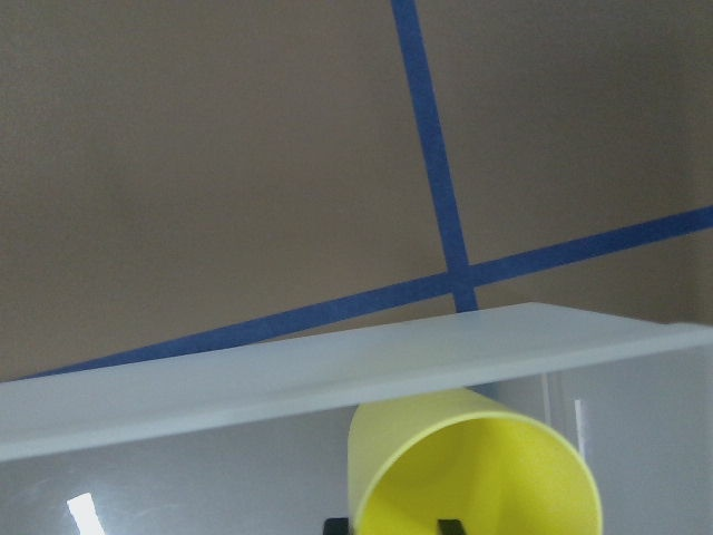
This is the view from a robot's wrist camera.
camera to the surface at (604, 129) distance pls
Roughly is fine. It's about 228 mm away.
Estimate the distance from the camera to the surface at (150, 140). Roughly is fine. About 213 mm from the camera.
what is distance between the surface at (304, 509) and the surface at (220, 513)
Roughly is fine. 38 mm or so.
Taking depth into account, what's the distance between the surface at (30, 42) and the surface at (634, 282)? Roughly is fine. About 277 mm, straight-line.
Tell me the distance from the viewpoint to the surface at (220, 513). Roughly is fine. About 232 mm from the camera.
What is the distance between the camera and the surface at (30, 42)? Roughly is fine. 205 mm.
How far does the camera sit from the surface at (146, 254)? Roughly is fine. Somewhere near 218 mm.
